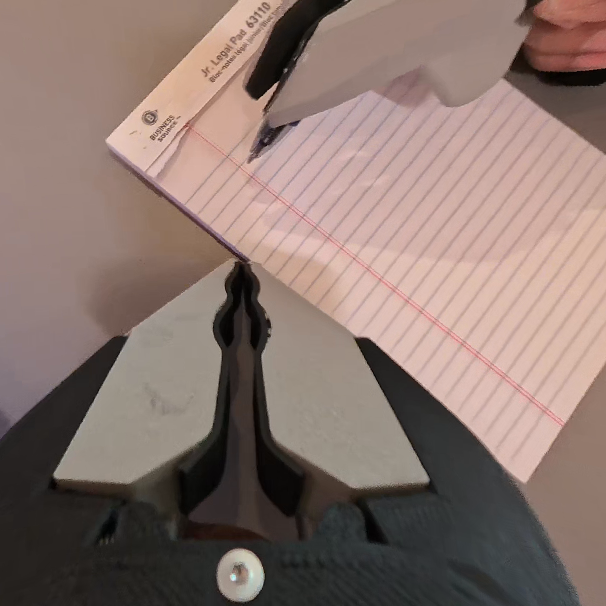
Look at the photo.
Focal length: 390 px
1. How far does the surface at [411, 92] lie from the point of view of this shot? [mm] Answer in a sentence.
The surface at [411, 92] is at a depth of 176 mm.
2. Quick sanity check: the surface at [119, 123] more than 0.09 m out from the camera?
Yes.
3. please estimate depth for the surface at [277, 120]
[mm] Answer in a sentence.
The estimated depth of the surface at [277, 120] from the camera is 117 mm.
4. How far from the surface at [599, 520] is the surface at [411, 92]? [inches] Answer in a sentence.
The distance from the surface at [411, 92] to the surface at [599, 520] is 7.1 in.
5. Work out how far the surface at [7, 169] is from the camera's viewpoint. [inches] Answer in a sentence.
In this image, the depth of the surface at [7, 169] is roughly 5.6 in.
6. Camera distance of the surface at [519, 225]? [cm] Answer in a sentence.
The surface at [519, 225] appears at a camera distance of 17.6 cm.
